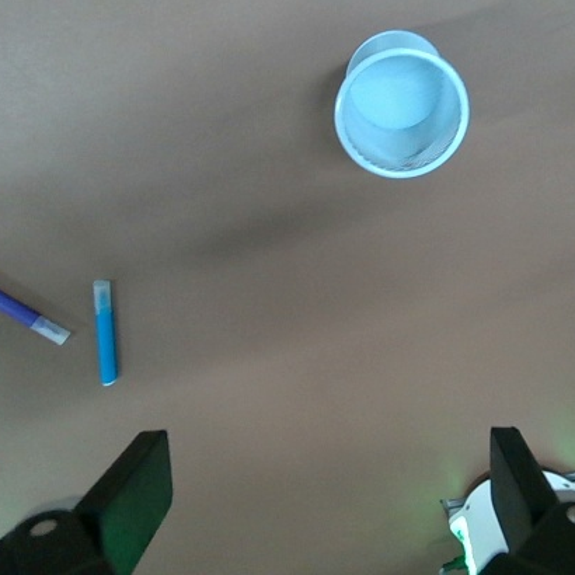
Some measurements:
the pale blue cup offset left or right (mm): 43 to the right
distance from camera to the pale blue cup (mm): 450
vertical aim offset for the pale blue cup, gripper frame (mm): 138 up
